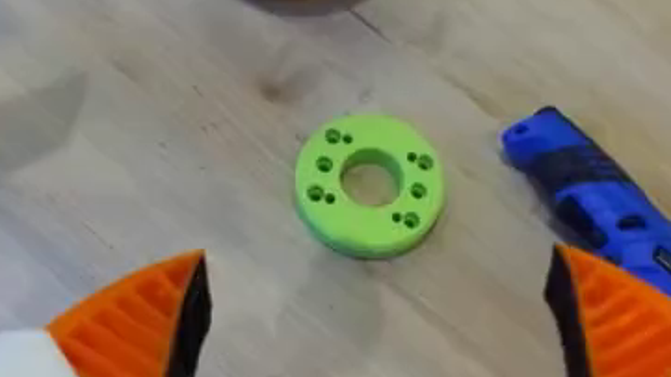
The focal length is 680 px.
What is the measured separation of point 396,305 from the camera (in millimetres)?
390

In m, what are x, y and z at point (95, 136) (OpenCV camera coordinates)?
(-0.144, -0.031, 0.420)

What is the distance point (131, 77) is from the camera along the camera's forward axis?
0.438m

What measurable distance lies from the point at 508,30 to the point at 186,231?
0.843ft

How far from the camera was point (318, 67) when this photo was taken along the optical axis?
45.0 cm

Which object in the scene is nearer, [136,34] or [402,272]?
[402,272]

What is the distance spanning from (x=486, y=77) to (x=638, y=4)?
0.449 feet

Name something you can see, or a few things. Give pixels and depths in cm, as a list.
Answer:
- screwdriver (642,236): 37.1 cm

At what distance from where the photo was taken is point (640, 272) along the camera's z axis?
1.196 ft

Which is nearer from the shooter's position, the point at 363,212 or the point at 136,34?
the point at 363,212

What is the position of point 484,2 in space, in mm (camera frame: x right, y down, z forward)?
(105, -131, 480)

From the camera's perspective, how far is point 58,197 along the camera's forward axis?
1.324 feet

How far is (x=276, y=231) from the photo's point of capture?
1.325 ft

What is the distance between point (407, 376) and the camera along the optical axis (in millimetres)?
375

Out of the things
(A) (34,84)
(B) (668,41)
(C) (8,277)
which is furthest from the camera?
(B) (668,41)

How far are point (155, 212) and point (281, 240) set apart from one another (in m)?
0.075

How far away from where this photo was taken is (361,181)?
414mm

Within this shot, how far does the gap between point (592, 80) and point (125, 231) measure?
1.045 feet
